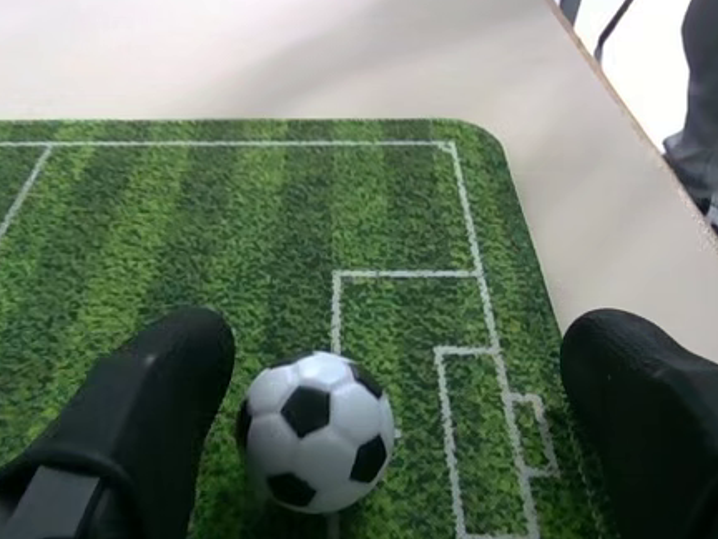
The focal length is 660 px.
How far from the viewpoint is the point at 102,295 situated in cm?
14.3

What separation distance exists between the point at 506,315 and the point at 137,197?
0.097 metres

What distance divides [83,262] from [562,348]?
0.107m

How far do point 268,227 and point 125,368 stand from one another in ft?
0.266

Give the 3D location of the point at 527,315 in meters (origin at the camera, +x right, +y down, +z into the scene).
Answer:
(0.034, 0.009, 0.134)

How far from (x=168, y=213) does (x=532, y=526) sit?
0.111m

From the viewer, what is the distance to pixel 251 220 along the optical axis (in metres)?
0.160

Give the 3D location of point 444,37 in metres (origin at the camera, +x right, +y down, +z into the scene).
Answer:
(0.030, -0.082, 0.236)

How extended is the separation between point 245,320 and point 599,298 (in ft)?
0.244

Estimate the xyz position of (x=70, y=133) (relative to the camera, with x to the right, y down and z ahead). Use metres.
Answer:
(-0.083, -0.039, 0.190)

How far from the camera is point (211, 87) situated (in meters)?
0.213

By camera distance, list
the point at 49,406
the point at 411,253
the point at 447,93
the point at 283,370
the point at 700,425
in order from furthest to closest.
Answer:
1. the point at 447,93
2. the point at 411,253
3. the point at 49,406
4. the point at 283,370
5. the point at 700,425

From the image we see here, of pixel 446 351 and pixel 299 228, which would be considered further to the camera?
pixel 299 228

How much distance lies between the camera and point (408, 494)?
0.348 ft

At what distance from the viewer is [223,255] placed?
0.151 metres

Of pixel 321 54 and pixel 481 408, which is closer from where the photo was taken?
pixel 481 408

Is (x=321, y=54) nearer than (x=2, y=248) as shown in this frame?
No

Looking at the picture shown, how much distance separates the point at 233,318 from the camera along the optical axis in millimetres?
136

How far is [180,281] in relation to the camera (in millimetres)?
145

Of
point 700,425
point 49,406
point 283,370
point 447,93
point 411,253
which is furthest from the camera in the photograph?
point 447,93

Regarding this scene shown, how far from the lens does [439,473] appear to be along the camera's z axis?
109mm

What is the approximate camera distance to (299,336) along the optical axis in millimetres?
132

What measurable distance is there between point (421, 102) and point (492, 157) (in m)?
0.037
